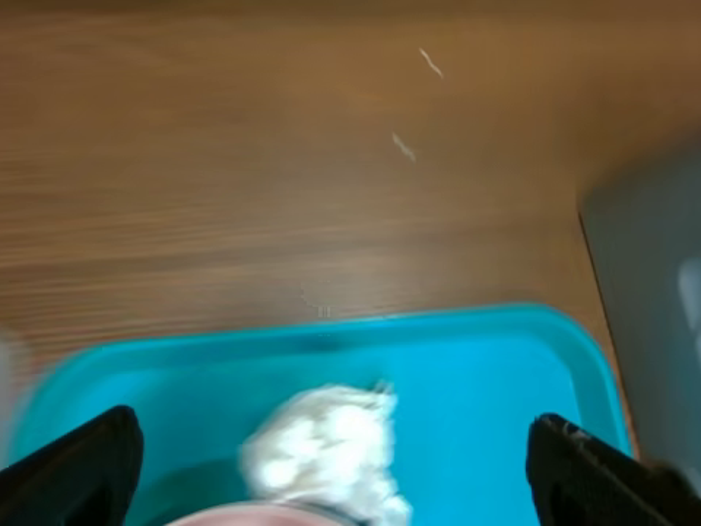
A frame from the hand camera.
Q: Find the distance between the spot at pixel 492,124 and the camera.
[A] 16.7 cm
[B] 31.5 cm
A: B
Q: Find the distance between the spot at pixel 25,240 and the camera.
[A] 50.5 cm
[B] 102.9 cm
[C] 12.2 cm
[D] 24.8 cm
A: D
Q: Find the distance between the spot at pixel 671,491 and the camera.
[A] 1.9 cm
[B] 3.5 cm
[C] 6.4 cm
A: C
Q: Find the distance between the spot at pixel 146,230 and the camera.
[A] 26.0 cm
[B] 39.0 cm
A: A
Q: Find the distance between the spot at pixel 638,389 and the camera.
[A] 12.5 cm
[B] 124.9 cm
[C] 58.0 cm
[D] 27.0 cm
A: D
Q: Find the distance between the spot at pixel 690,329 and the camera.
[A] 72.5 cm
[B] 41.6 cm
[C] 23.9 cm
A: C
